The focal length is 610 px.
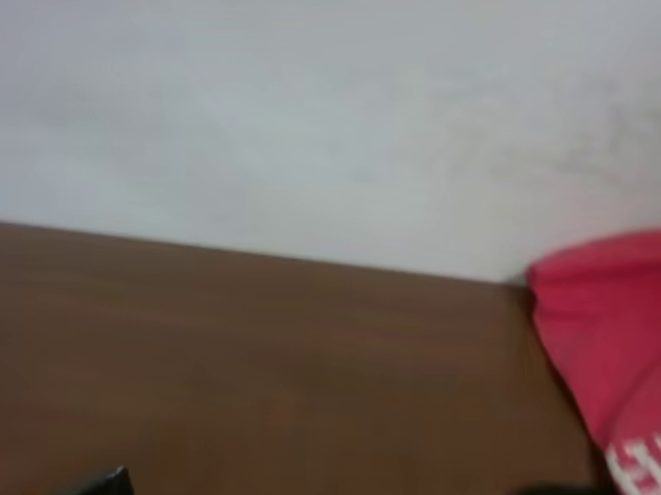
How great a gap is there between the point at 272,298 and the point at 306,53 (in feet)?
0.732

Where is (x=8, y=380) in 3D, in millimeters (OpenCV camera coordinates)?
(-226, 96, 460)

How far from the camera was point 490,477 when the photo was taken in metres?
0.381

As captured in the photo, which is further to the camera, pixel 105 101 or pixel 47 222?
pixel 47 222

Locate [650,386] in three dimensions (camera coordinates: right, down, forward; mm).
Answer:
(244, 106, 426)

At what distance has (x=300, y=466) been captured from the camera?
1.281ft

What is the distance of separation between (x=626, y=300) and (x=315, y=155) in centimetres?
31.9

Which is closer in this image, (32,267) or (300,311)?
(300,311)

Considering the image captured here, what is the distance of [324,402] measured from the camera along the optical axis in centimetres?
44.4

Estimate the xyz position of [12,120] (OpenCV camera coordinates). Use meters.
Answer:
(-0.302, -0.122, 0.636)

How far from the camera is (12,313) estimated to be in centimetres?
53.8

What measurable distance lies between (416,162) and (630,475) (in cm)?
33.5

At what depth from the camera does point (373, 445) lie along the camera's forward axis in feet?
1.336

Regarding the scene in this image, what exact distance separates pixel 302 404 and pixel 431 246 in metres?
0.239

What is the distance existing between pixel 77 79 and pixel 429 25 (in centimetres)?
32.9

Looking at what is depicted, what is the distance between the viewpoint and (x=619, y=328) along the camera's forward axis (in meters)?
0.484

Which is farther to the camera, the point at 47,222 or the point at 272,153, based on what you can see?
the point at 47,222

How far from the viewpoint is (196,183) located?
2.065ft

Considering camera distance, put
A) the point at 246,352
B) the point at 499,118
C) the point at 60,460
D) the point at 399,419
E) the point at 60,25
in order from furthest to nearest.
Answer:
the point at 60,25
the point at 499,118
the point at 246,352
the point at 399,419
the point at 60,460

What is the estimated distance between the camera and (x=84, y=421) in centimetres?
42.4

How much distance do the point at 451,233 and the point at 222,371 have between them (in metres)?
0.263

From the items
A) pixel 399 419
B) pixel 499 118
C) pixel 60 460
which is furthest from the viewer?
pixel 499 118

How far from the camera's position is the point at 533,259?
59.6cm
